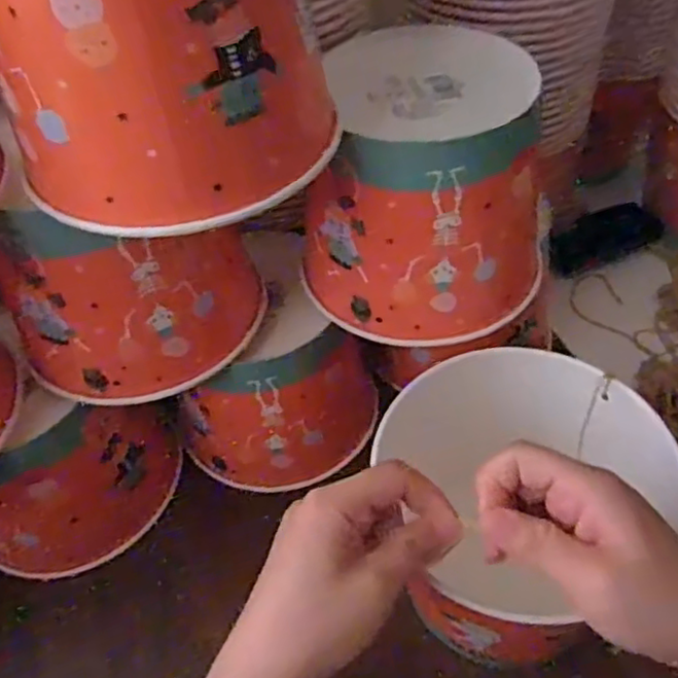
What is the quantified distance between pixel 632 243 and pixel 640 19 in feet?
0.639

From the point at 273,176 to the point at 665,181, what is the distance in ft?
1.492

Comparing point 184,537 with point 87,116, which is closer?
point 87,116

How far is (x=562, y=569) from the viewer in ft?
0.873

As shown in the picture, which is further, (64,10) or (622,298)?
(622,298)

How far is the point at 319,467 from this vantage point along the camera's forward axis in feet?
1.692

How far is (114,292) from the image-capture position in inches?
14.18

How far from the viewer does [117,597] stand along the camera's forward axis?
0.496 metres

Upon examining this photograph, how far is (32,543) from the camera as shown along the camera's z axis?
47.7cm

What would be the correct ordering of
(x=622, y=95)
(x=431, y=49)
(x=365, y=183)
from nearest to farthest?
(x=365, y=183)
(x=431, y=49)
(x=622, y=95)

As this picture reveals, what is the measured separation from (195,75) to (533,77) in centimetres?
19.7

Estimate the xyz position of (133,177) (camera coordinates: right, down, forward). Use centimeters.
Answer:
(-8.6, -6.8, 28.3)

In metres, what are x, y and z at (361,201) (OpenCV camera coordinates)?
(0.012, -0.075, 0.366)

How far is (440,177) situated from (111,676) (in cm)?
40.8

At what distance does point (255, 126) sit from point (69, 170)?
82 mm

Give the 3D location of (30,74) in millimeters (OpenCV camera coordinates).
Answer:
(-120, -103, 262)

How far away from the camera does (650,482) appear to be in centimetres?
36.8

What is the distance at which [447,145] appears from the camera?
13.39 inches

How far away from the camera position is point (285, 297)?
0.476m

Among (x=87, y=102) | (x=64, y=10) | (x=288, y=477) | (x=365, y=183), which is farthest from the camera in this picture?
(x=288, y=477)

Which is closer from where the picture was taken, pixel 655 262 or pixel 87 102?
pixel 87 102

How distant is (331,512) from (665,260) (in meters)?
0.483

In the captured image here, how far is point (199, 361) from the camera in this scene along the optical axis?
0.411m
